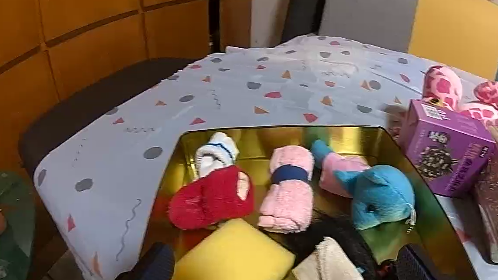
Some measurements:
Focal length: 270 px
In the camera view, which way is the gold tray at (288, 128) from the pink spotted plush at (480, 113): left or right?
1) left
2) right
1) left
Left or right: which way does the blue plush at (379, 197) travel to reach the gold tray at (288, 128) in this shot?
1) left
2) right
1) left
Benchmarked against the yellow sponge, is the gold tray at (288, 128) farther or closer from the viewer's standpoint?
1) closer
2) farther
2) farther
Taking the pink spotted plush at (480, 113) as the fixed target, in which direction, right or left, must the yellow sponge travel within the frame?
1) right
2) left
1) right
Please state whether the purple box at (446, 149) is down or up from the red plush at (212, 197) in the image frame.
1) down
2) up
2) up
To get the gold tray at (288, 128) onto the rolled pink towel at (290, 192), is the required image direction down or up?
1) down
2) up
1) down
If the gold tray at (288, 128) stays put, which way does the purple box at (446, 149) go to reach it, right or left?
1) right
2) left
2) left
